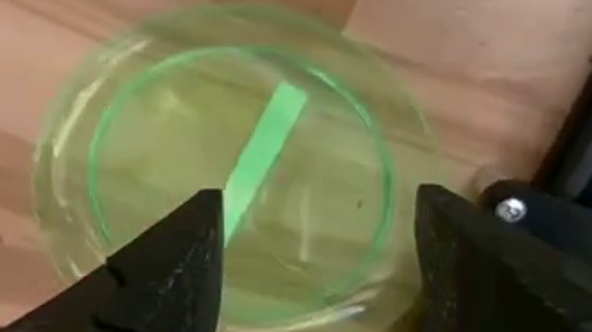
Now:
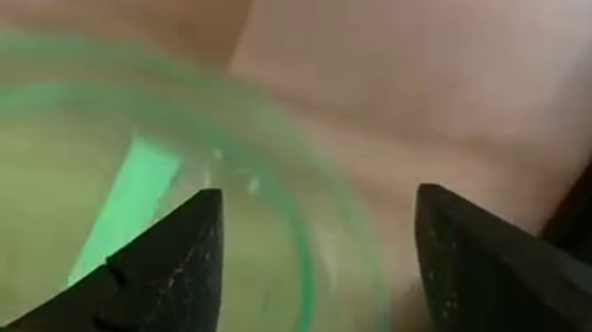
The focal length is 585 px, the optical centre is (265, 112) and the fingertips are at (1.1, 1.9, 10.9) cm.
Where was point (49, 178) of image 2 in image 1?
[222, 108]
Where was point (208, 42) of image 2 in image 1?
[332, 15]
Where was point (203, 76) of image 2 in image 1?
[327, 37]
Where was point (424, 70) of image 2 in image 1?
[465, 35]
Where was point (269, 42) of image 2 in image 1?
[370, 16]
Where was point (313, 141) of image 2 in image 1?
[395, 80]
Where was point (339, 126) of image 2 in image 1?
[413, 70]
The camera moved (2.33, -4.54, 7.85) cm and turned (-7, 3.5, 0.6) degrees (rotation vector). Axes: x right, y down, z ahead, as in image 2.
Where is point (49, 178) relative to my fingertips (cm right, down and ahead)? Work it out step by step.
Match in image 1: (222, 108)
Lens distortion: small
Corrected for the turn = (222, 108) rotated by (7, -3.5, -0.6) degrees = (185, 36)
Shift in y = 36 - 178 = -142 px
Pixels from centre = 36 - 112 = -76 px
Depth = (focal length · move down - pixels from centre · move ahead) / shift = (585 · (-4.54) - (-76) · 7.85) / (-142) = (-2655.9 - (-596.6)) / (-142) = -2059.3 / (-142) = 14.5 cm
Right of the camera = (x - centre x) · depth / focal length = (49 - 265) · 14.5 / 585 = -5.4 cm
Down from the camera = (y - centre y) · depth / focal length = (178 - 112) · 14.5 / 585 = 1.6 cm
Offset = (right, down, depth) - fingertips = (-5.4, 1.6, 14.5) - (1.1, 1.9, 10.9) = (-6.5, -0.3, 3.6) cm
Is that point where the fingertips would close? no
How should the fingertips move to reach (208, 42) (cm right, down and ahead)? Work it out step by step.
Match in image 1: (332, 15)
Lens distortion: small
Corrected for the turn = (332, 15) rotated by (7, -3.5, -0.6) degrees = (296, -60)
Shift in y = -60 - 42 = -102 px
Pixels from centre = -60 - 112 = -172 px
Depth = (focal length · move down - pixels from centre · move ahead) / shift = (585 · (-4.54) - (-172) · 7.85) / (-102) = (-2655.9 - (-1350.2)) / (-102) = -1305.7 / (-102) = 12.8 cm
Right of the camera = (x - centre x) · depth / focal length = (208 - 265) · 12.8 / 585 = -1.2 cm
Down from the camera = (y - centre y) · depth / focal length = (42 - 112) · 12.8 / 585 = -1.5 cm
Offset = (right, down, depth) - fingertips = (-1.2, -1.5, 12.8) - (1.1, 1.9, 10.9) = (-2.3, -3.4, 1.9) cm
Is that point where the fingertips would close? no
